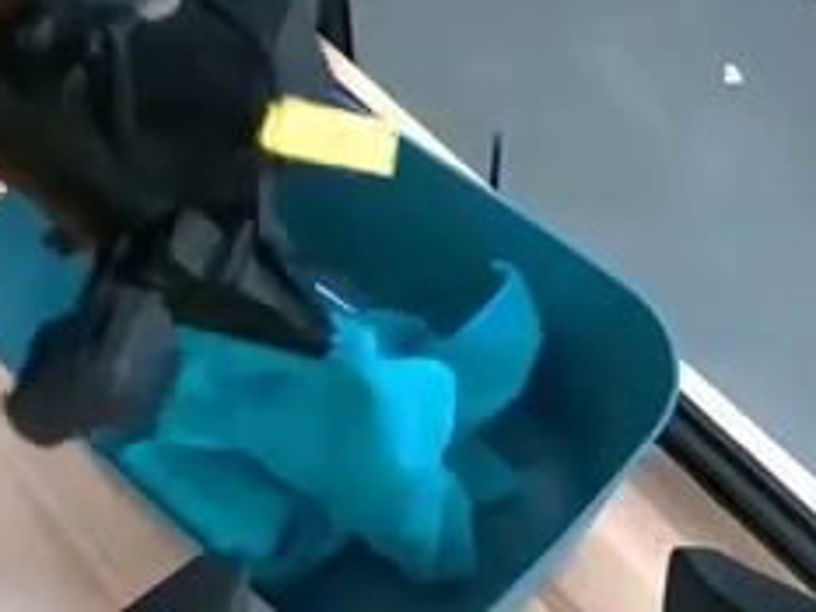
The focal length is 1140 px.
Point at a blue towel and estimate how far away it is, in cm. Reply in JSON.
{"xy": [309, 452], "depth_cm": 46.5}
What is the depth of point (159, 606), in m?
0.091
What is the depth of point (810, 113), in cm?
180.9
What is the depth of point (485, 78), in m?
1.871
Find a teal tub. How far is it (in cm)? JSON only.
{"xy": [408, 232], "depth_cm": 52.0}
